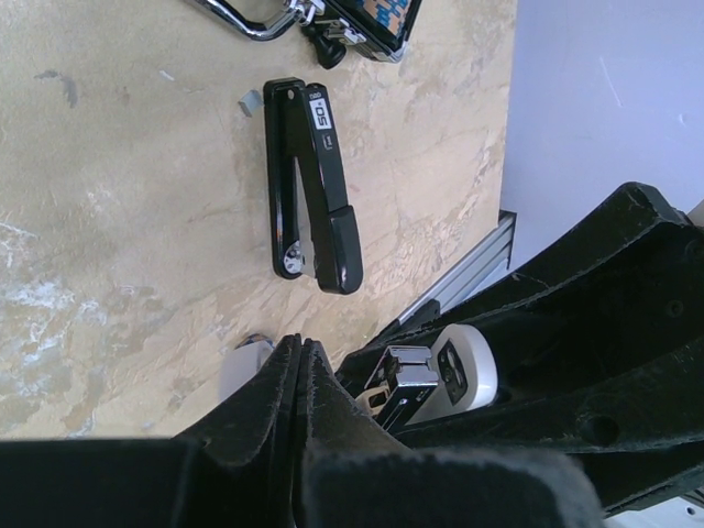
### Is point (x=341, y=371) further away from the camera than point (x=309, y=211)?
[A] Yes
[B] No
B

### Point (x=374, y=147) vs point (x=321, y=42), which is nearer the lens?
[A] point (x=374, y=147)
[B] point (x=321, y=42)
B

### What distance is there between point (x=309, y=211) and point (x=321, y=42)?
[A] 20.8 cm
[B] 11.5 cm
B

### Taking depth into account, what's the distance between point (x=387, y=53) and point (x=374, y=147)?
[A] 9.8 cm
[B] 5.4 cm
A

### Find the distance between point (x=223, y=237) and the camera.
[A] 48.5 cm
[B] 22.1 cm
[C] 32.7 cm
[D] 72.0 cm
C

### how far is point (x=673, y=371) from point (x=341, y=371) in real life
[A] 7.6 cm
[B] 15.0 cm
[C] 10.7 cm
C

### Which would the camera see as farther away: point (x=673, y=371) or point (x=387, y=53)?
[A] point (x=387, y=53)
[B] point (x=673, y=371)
A

